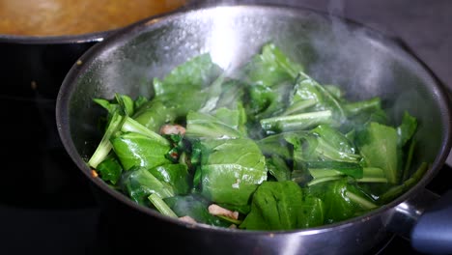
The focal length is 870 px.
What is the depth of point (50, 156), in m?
0.67
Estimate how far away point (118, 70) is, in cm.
64.1
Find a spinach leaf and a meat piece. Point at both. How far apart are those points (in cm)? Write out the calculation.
Spinach leaf: at (283, 208), depth ≈ 53.7 cm
Meat piece: at (222, 212), depth ≈ 55.4 cm
Difference in the image plane ≈ 3.8 cm
Depth difference = 55.4 - 53.7 = 1.7 cm
Distance = sqrt(difference in the image plane^2 + depth difference^2) = sqrt(3.8^2 + 1.7^2) = 4.2 cm
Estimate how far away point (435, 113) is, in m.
0.59
